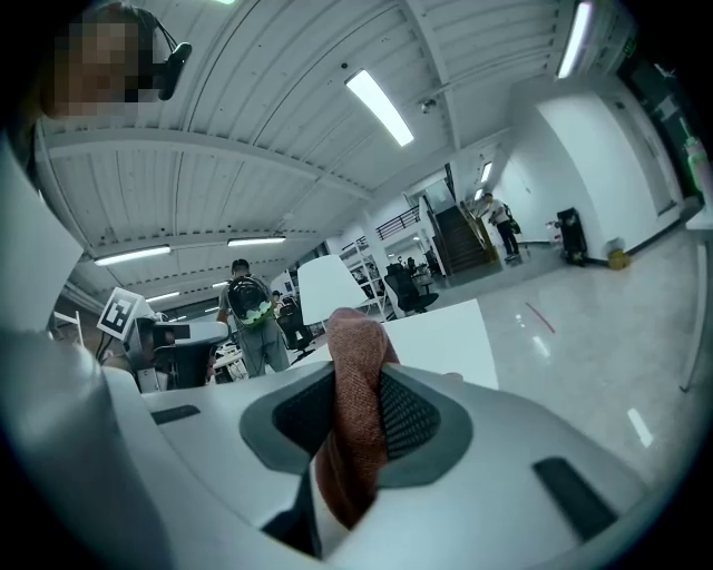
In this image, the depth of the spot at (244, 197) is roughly 7 ft.
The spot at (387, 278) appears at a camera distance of 9 ft.
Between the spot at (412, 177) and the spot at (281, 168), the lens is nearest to the spot at (281, 168).
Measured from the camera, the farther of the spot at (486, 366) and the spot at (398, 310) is the spot at (398, 310).
